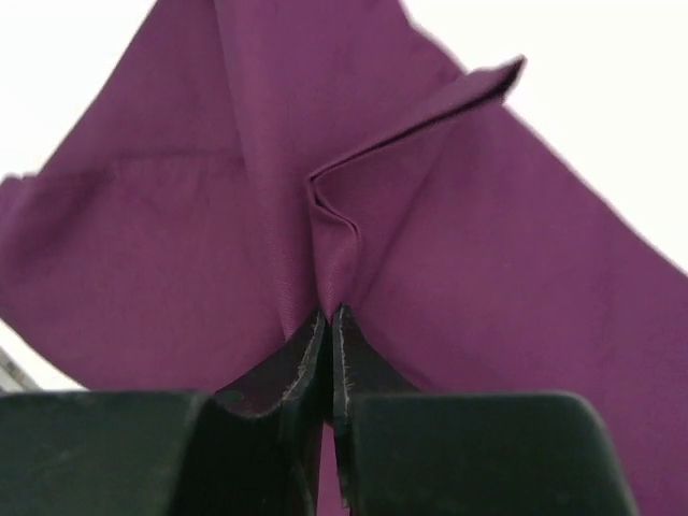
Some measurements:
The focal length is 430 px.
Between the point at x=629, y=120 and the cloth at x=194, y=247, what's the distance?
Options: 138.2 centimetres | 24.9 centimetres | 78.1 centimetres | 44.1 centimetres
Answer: 24.9 centimetres
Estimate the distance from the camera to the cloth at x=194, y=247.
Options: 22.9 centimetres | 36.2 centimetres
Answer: 22.9 centimetres
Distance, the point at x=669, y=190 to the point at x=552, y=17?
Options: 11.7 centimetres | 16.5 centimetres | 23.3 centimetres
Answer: 11.7 centimetres
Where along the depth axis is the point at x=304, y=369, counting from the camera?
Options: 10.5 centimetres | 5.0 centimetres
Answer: 10.5 centimetres
